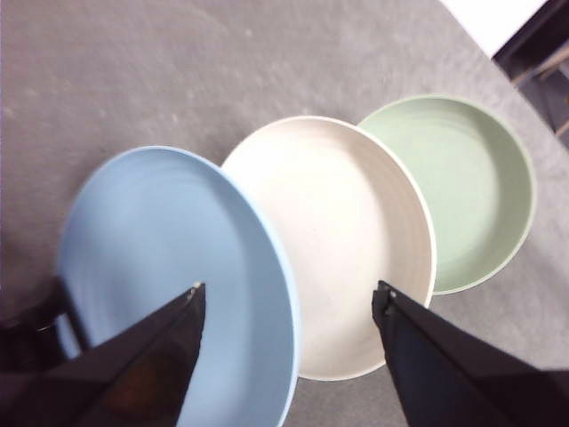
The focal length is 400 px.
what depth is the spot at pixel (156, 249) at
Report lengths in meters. 0.28 m
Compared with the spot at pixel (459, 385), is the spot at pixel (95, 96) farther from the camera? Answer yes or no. Yes
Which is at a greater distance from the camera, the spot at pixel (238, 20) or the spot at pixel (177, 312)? The spot at pixel (238, 20)
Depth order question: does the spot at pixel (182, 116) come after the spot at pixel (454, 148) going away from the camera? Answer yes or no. Yes
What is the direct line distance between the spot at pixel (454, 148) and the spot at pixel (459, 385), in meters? 0.36 m
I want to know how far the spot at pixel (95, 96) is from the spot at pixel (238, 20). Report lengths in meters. 0.26 m
